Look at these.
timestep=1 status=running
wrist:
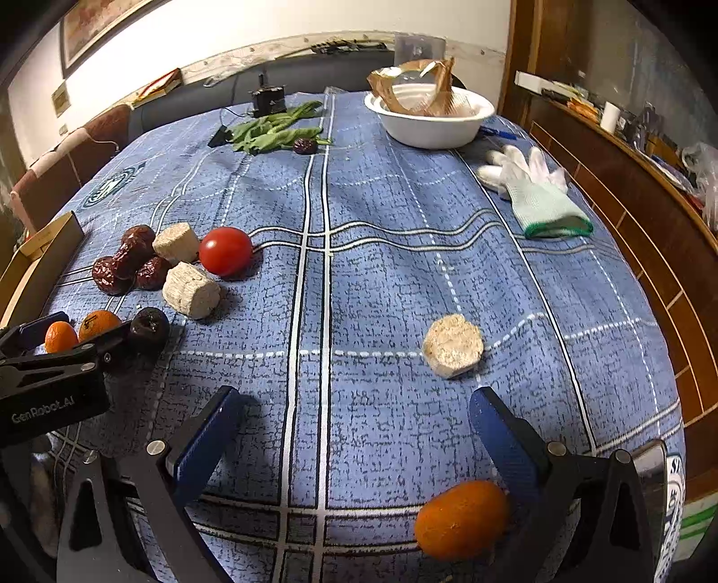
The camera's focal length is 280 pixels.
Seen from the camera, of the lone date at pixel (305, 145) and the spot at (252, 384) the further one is the lone date at pixel (305, 145).
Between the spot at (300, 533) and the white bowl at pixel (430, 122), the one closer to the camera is the spot at (300, 533).
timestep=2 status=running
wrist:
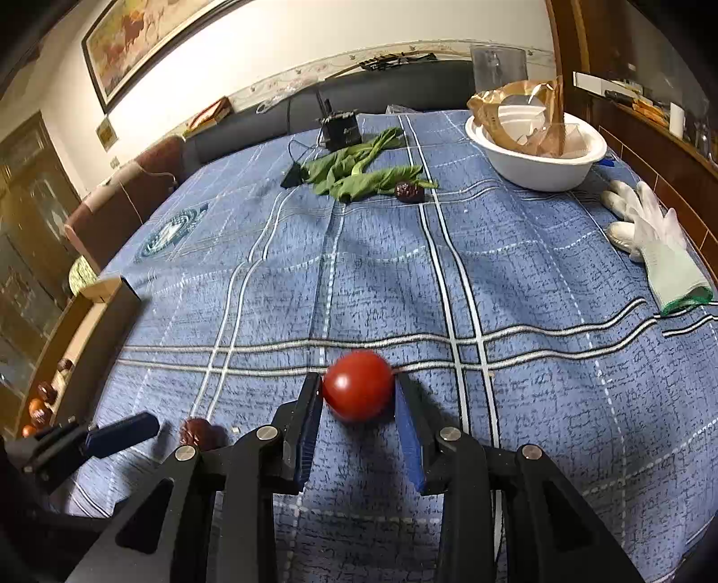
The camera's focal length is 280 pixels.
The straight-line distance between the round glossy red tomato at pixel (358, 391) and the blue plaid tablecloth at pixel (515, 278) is 0.117 m.
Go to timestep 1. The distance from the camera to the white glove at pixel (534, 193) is 0.179 m.
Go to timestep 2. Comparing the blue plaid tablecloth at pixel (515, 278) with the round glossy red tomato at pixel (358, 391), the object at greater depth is the blue plaid tablecloth.
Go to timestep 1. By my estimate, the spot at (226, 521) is 0.077 m from the camera.
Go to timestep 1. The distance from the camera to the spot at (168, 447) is 0.062 m.
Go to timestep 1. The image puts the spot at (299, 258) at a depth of 0.159 m.
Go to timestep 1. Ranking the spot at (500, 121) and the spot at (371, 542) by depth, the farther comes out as the spot at (500, 121).
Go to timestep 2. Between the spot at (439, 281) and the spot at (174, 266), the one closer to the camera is the spot at (439, 281).
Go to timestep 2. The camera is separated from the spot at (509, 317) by 0.131 m.
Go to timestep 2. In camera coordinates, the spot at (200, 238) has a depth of 0.298 m.
